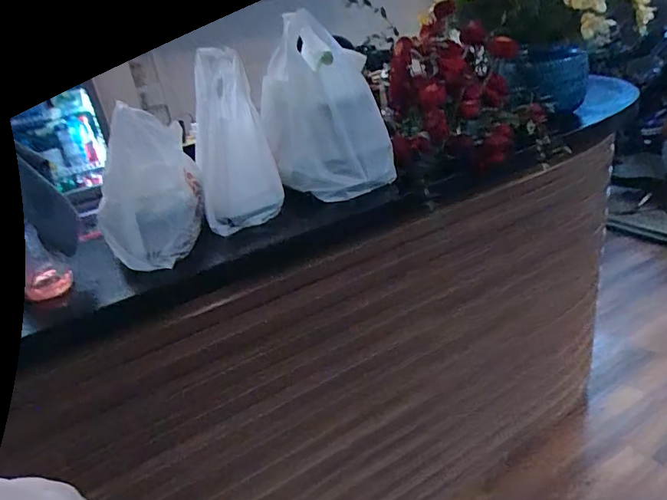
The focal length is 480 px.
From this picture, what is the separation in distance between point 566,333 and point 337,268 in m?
0.872

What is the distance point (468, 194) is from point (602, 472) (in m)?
1.168

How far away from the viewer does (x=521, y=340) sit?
4.669ft

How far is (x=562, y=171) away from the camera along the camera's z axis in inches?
50.43

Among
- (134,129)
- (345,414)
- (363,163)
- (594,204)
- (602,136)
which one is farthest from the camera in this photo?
(594,204)

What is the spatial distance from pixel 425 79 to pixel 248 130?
399 millimetres

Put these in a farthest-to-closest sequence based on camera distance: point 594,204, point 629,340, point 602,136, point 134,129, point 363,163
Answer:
point 629,340
point 594,204
point 602,136
point 363,163
point 134,129

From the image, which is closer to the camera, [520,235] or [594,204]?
[520,235]

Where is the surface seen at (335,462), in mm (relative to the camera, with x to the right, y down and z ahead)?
(5, 533, 1191)

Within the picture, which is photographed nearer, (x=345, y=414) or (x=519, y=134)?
(x=519, y=134)

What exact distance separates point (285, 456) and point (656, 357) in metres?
1.714

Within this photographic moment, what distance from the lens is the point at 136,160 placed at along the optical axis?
30.56 inches

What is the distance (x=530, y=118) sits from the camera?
105.5 cm

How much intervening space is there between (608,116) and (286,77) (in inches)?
34.96

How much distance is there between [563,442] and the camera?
1690 mm

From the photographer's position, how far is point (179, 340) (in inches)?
32.40

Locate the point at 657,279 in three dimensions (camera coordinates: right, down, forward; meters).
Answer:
(1.682, 0.153, 2.467)

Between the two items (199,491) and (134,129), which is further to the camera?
(199,491)

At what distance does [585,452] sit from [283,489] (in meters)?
1.125

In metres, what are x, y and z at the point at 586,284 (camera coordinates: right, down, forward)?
(0.761, 0.105, 1.431)

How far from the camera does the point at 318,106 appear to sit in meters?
0.895

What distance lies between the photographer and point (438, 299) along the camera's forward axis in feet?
3.834

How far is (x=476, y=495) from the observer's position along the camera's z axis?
1.442 metres
